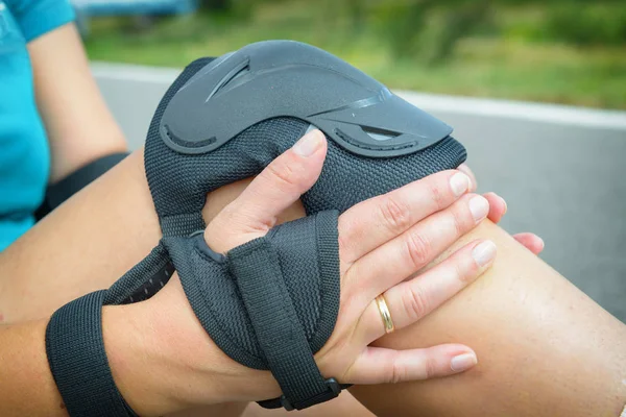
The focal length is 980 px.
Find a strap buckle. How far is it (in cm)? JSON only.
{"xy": [316, 398], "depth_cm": 49.2}
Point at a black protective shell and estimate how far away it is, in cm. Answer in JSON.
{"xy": [295, 97], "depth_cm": 52.1}
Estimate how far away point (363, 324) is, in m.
0.488
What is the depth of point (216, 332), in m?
0.482
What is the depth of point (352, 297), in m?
0.487
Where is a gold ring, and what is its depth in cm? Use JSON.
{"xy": [385, 313], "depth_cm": 48.7}
